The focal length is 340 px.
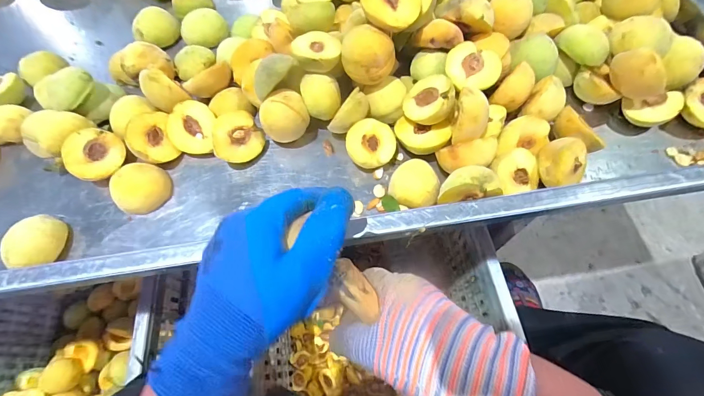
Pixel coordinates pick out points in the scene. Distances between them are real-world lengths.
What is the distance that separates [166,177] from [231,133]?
0.302ft

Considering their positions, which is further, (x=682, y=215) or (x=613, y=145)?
(x=682, y=215)

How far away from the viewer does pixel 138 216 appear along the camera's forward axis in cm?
38.8

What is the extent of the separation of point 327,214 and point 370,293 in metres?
0.069

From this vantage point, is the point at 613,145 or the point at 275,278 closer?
the point at 275,278

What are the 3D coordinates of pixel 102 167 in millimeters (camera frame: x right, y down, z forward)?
(-281, -34, 388)

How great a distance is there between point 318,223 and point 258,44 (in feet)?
1.046

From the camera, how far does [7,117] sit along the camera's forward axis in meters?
0.422

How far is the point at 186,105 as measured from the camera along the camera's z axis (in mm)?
403

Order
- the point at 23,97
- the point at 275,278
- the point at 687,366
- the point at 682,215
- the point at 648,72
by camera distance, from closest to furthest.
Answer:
1. the point at 275,278
2. the point at 687,366
3. the point at 648,72
4. the point at 23,97
5. the point at 682,215

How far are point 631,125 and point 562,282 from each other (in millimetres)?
434

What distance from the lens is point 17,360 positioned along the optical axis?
0.612 metres

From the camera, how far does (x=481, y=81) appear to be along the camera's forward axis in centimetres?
36.8

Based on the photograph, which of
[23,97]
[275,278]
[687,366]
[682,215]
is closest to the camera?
[275,278]

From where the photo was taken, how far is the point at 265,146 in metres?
0.418

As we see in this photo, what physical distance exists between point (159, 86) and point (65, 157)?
125mm

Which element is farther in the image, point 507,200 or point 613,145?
point 613,145

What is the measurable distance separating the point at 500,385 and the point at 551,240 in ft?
2.197

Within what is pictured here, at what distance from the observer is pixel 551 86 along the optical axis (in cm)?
37.5

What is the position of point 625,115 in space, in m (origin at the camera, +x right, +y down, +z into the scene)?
(0.323, -0.097, 0.406)

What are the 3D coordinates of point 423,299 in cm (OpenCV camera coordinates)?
(4.6, 6.5, 22.1)

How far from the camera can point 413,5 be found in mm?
365

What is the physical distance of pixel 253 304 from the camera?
0.190 meters
